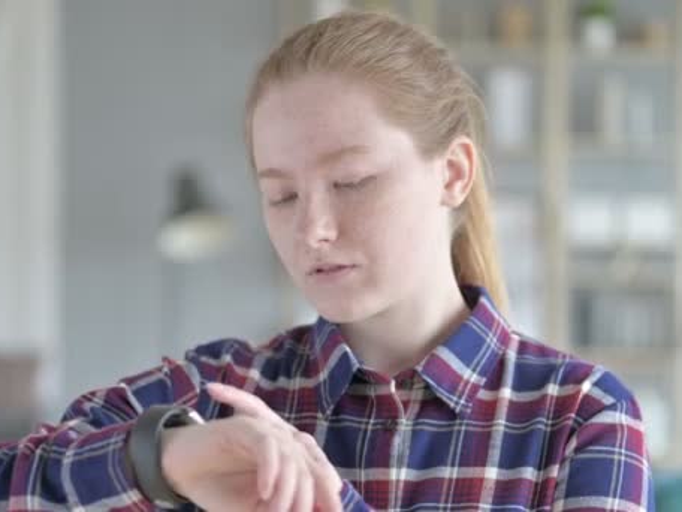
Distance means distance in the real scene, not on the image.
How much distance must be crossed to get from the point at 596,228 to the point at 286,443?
21.3 ft

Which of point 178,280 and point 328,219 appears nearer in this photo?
point 328,219

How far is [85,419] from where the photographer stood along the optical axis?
1225mm

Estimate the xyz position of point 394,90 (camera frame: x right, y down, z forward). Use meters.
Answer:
(0.04, -0.14, 1.25)

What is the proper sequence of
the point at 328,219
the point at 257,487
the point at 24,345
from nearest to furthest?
the point at 257,487 < the point at 328,219 < the point at 24,345

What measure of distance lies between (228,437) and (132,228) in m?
6.47

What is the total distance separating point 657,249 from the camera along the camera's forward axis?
7419mm

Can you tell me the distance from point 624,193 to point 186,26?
2280 mm

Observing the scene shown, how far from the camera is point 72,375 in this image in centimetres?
738

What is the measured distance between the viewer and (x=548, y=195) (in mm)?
7325

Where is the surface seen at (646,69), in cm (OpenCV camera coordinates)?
(149, -91, 749)

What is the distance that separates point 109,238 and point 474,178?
6.19m

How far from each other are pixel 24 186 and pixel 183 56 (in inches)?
39.0

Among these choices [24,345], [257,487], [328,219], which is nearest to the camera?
[257,487]

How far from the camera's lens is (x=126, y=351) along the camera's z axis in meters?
7.34

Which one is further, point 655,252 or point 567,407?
point 655,252

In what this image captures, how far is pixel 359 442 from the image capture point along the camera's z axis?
124 centimetres

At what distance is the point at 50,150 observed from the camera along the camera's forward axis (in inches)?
289

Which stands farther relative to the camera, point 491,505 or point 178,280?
point 178,280

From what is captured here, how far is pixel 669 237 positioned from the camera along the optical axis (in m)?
7.37

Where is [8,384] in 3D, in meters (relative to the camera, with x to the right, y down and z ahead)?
(-1.44, 0.55, 6.58)

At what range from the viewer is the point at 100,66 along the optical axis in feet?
24.3

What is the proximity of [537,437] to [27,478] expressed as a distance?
40cm
